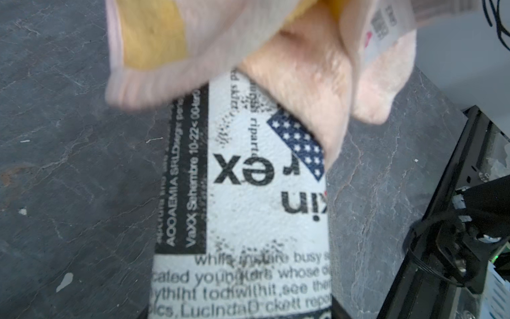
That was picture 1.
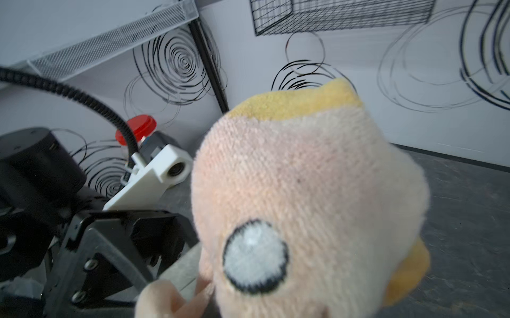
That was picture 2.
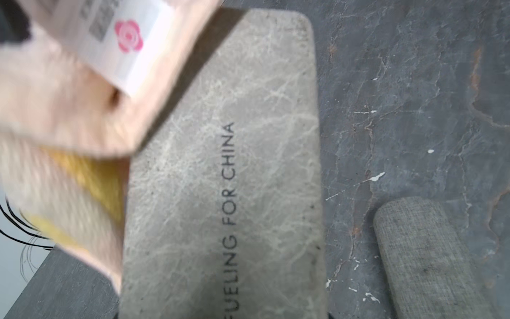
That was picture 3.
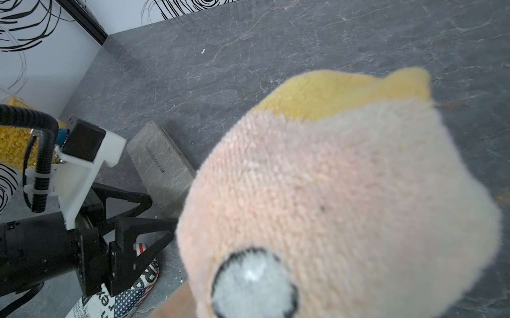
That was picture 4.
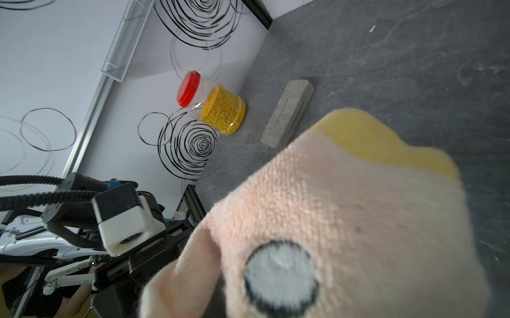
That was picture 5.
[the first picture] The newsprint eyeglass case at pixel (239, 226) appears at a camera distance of 2.7 inches.
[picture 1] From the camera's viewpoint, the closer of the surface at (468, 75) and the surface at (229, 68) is the surface at (229, 68).
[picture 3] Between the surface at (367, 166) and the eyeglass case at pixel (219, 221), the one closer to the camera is the eyeglass case at pixel (219, 221).
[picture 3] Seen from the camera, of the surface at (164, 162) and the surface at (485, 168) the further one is the surface at (485, 168).
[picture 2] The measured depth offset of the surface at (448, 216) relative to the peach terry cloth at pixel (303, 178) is 10.9 inches.
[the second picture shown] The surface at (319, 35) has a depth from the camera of 18.4 inches.
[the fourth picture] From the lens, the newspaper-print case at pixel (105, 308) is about 10.1 inches away.
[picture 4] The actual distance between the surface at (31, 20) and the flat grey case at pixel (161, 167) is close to 24.9 inches.
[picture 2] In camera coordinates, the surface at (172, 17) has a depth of 22.8 inches.
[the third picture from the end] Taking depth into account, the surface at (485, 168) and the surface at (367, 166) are 3.8 inches apart.
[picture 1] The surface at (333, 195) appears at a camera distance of 10.0 inches.
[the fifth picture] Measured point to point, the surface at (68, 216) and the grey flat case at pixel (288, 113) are 15.4 inches apart.
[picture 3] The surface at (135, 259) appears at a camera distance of 2.7 inches.
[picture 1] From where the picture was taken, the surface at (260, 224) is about 2.8 inches away.
